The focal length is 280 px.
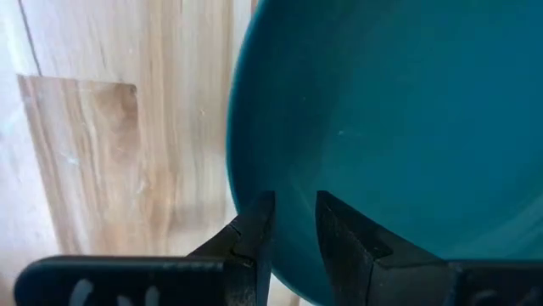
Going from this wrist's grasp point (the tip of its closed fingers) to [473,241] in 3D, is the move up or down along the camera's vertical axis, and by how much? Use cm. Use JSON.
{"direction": "down", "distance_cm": 2.8}

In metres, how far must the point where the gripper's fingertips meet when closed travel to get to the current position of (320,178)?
0.025

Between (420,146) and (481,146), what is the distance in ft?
0.101

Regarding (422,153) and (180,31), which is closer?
(180,31)

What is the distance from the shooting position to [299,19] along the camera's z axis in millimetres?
101

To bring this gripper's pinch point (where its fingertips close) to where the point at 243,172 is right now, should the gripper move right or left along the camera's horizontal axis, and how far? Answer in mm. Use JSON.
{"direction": "left", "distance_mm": 22}

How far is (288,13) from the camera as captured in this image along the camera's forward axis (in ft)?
0.322

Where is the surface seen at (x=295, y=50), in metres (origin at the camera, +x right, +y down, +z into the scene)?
(0.009, -0.040, 0.105)

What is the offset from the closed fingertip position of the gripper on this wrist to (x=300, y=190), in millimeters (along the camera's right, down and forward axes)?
(3, -3, 19)

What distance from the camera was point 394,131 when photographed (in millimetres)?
127

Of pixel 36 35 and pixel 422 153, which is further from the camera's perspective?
pixel 422 153

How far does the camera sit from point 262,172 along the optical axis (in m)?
0.117

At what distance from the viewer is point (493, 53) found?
0.114m

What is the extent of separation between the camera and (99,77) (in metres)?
0.110

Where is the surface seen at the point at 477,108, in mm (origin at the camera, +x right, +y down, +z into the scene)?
(93, -21, 124)

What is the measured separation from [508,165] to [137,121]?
0.178 metres

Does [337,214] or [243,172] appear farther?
[243,172]

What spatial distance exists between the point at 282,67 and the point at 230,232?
0.066 meters

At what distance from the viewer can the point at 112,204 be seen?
0.435 feet

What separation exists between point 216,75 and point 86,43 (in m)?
0.050

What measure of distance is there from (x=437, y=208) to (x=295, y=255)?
0.081 metres

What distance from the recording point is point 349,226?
0.074 m

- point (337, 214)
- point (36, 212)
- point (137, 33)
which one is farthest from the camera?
point (36, 212)

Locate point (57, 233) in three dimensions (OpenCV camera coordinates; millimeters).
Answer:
(-108, 39, 136)

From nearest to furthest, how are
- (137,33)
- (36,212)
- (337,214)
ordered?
(337,214) → (137,33) → (36,212)

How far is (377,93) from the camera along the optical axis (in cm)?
11.9

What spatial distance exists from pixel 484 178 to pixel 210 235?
144 millimetres
